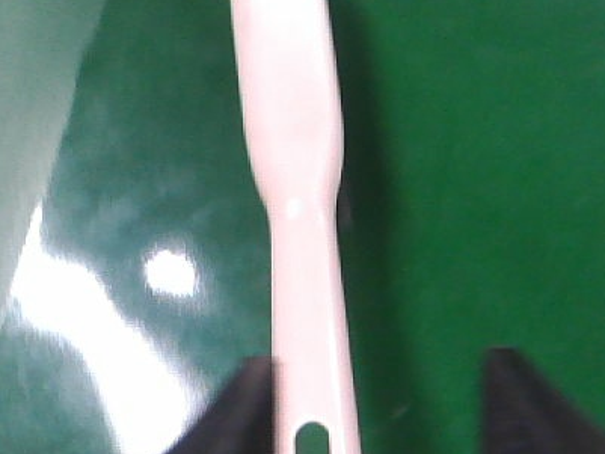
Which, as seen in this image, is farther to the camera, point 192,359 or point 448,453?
point 192,359

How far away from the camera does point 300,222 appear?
250 millimetres

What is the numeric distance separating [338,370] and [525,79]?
188 millimetres

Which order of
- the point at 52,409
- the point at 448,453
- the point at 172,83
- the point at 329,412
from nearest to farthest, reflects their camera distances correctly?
the point at 329,412 → the point at 448,453 → the point at 52,409 → the point at 172,83

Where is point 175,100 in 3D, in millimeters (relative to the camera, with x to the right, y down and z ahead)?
(-58, -59, 350)

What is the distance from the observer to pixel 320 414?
21.0 centimetres

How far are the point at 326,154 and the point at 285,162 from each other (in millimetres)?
15

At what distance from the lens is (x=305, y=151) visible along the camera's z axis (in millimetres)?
265

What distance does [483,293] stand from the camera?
302 mm

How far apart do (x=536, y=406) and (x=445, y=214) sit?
225mm

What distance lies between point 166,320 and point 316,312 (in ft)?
0.341

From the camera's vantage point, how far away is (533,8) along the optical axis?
35.5cm

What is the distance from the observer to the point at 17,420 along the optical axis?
0.303m

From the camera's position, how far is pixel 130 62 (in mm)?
359

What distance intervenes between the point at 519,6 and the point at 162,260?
207 millimetres

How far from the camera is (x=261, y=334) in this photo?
0.306 m

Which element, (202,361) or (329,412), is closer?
(329,412)

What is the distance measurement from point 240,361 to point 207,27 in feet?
0.533

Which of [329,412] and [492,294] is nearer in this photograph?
[329,412]

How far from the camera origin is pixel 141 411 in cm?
30.0

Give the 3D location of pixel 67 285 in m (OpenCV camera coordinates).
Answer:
(-0.097, 0.024, 0.322)

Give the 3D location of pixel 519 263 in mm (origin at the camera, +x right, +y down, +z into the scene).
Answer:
(91, 15, 306)

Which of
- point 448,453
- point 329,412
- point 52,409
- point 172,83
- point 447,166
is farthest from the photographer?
point 172,83
